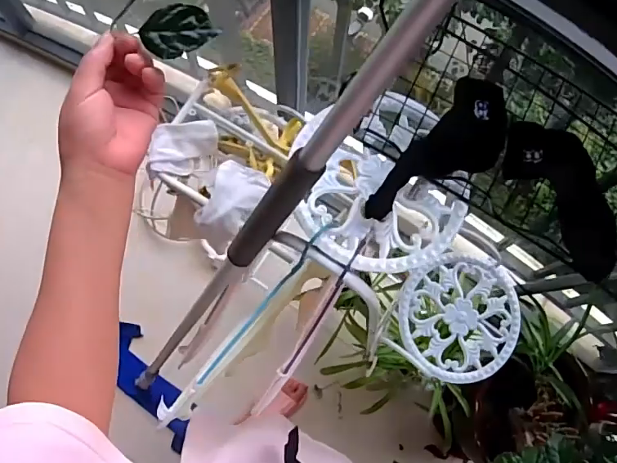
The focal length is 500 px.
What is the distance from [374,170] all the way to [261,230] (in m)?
0.14

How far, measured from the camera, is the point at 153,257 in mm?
1331

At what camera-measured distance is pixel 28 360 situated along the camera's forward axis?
12.58 inches

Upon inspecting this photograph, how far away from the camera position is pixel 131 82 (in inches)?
14.22

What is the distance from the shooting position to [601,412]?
865mm

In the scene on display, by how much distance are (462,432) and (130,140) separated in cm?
102.6

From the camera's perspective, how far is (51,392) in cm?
32.0

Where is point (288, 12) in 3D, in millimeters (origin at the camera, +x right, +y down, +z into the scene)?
(-21, -324, 692)

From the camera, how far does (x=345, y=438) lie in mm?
1253

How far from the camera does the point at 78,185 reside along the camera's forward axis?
0.32m

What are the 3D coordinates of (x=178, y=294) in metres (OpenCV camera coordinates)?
(-0.360, 0.175, 1.351)

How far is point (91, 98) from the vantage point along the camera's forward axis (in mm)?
318

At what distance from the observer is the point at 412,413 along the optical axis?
4.016 feet

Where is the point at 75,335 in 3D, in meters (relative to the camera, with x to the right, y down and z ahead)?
(-0.165, 0.073, 0.323)
